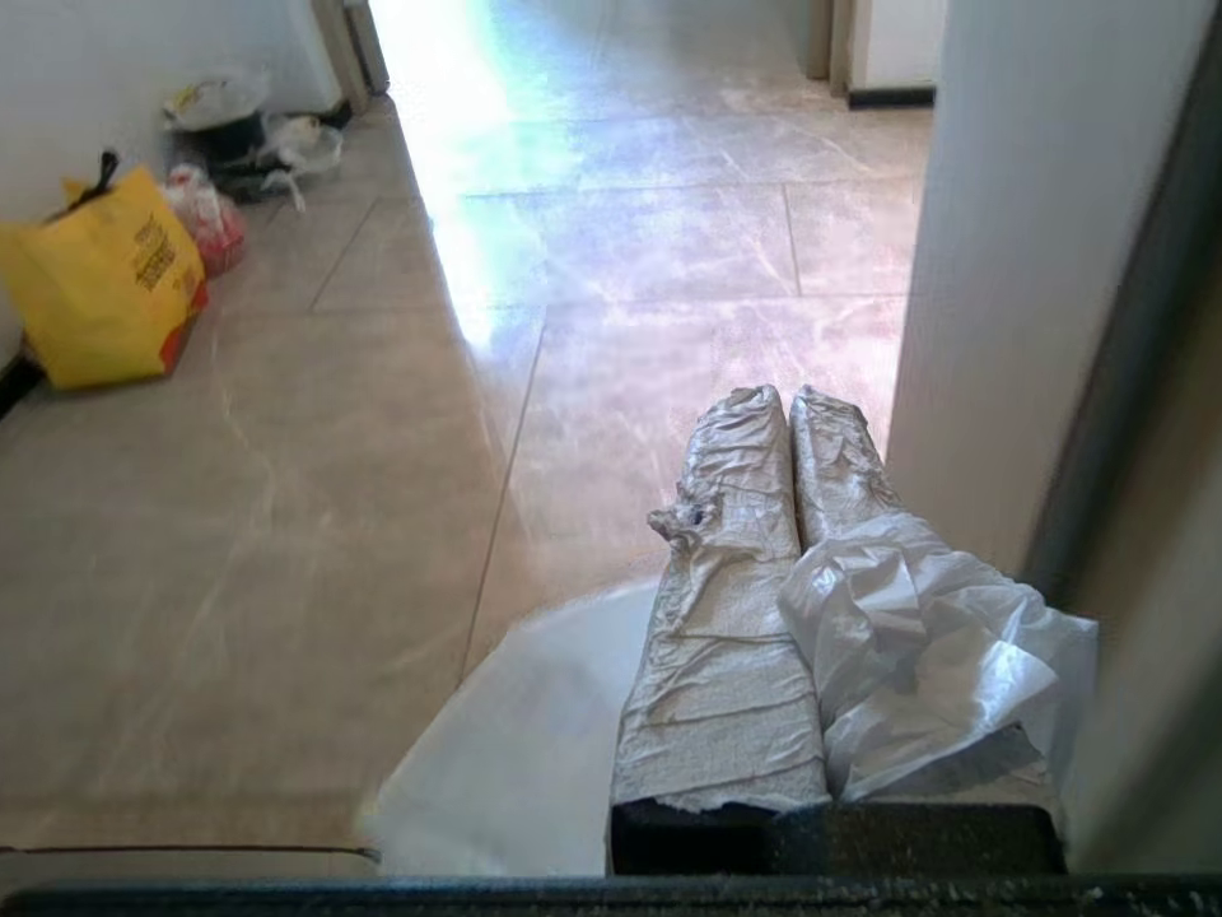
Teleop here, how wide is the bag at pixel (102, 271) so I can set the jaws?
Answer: I'd estimate 27.0 centimeters.
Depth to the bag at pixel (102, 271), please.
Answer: Somewhere near 114.8 centimeters.
